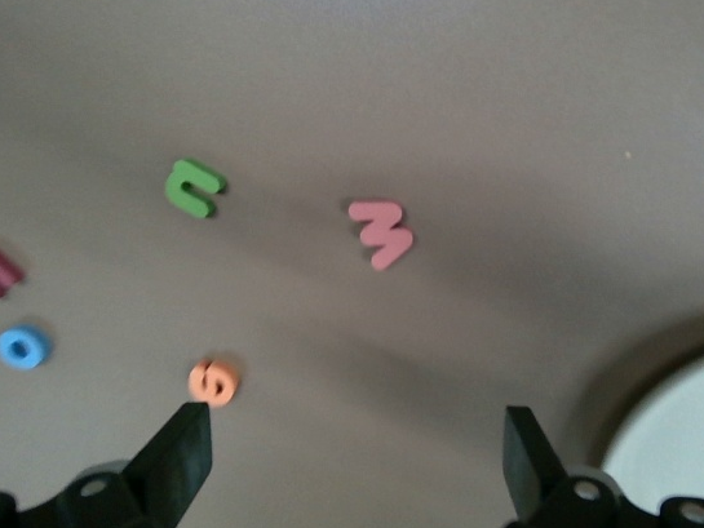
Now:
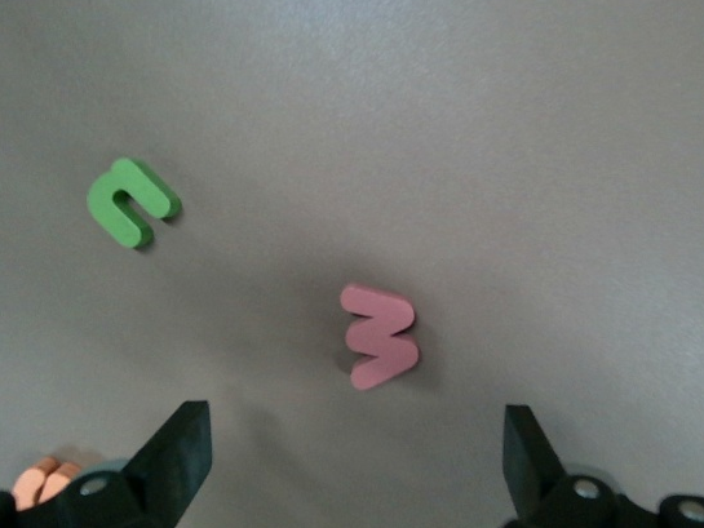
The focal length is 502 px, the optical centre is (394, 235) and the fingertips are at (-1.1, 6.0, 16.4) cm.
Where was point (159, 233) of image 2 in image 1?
[218, 202]
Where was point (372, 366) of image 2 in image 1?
[383, 253]
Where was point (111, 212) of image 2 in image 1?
[183, 198]
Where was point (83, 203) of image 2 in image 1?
[163, 197]
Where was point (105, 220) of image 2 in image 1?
[181, 204]
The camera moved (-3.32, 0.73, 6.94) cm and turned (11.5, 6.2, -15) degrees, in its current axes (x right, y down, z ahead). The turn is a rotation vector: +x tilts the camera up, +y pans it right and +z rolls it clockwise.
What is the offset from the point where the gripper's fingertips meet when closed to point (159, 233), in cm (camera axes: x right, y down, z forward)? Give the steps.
Match in image 1: (218, 202)
Lens distortion: small
Corrected for the turn = (218, 202) rotated by (-11.5, -6.2, 15) degrees = (157, 249)
Parallax in y = 249 - 233 = 16 px
Pixels from centre = 249 - 235 = 14 px
Depth = (focal length × move down - pixels from centre × move ahead) / parallax = (502 × 0.73 - 14 × 6.94) / 16 = (366.46 - 97.16) / 16 = 269.3 / 16 = 16.8 cm
Right of the camera = (x - centre x) × depth / focal length = (159 - 394) × 16.8 / 502 = -7.9 cm
Down from the camera = (y - centre y) × depth / focal length = (233 - 235) × 16.8 / 502 = -0.1 cm
From the fingertips = (right, down, depth) - fingertips = (-7.9, -0.1, 16.8) - (-1.1, 6.0, 16.4) = (-6.8, -6.1, 0.4) cm
Between the fingers? no
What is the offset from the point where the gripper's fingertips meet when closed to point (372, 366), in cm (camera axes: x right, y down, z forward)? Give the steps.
Match in image 1: (383, 253)
Lens distortion: small
Corrected for the turn = (383, 253) rotated by (-11.5, -6.2, 15) degrees = (310, 345)
Parallax in x = 310 - 372 = -62 px
Pixels from centre = 310 - 394 = -84 px
Depth = (focal length × move right - pixels from centre × move ahead) / parallax = (502 × (-3.32) - (-84) × 6.94) / (-62) = (-1666.64 - (-582.96)) / (-62) = -1083.68 / (-62) = 17.5 cm
Right of the camera = (x - centre x) × depth / focal length = (372 - 394) × 17.5 / 502 = -0.8 cm
Down from the camera = (y - centre y) × depth / focal length = (366 - 235) × 17.5 / 502 = 4.6 cm
From the fingertips = (right, down, depth) - fingertips = (-0.8, 4.6, 17.5) - (-1.1, 6.0, 16.4) = (0.3, -1.4, 1.1) cm
Between the fingers? maybe
